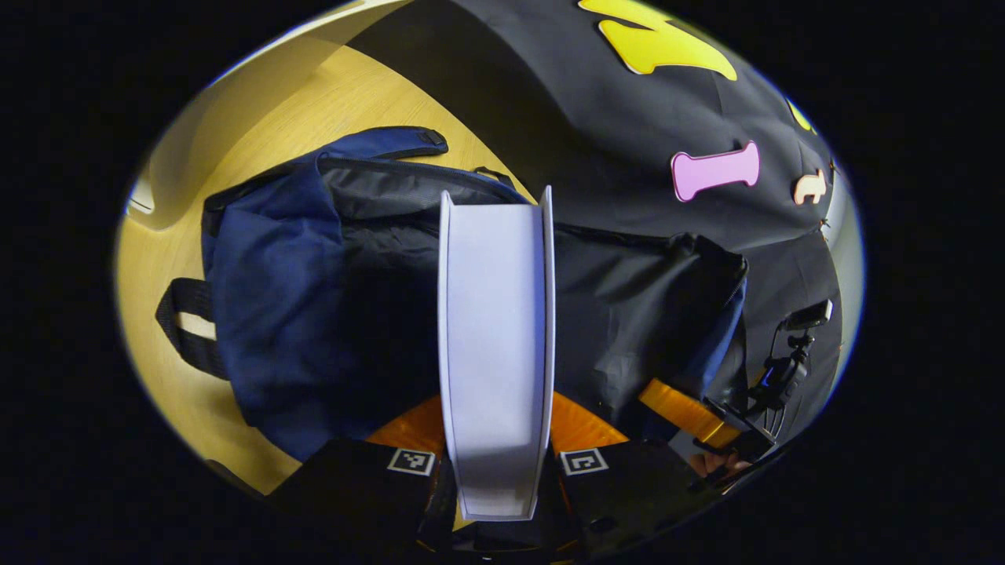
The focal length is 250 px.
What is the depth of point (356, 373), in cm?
14.1
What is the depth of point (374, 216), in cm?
16.0
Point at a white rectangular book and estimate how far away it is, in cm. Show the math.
Position in the image: (496, 345)
Edges: (439, 353), (554, 353)
Apparent size = 554 − 439 = 115 px
True size ≈ 4.3 cm
Depth = focal length × true size / apparent size = 250 × 4.3 / 115 = 9.3 cm
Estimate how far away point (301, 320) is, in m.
0.122
